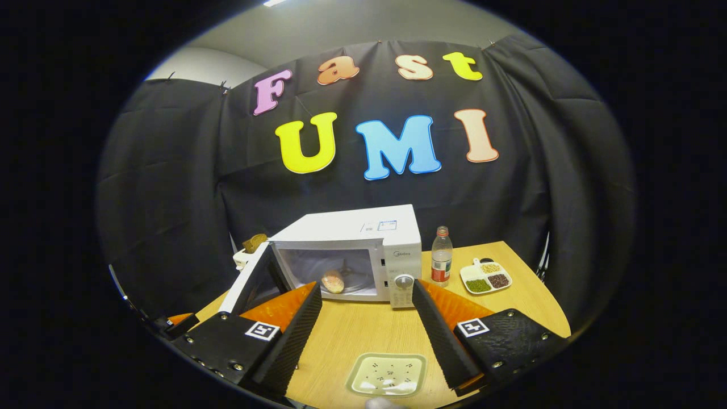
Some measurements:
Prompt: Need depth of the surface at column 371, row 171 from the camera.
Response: 78.2 centimeters

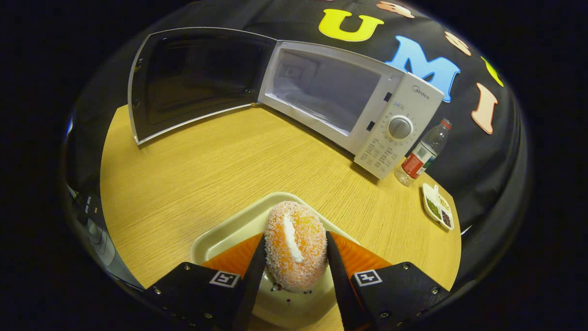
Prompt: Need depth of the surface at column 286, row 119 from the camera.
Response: 39.9 centimeters

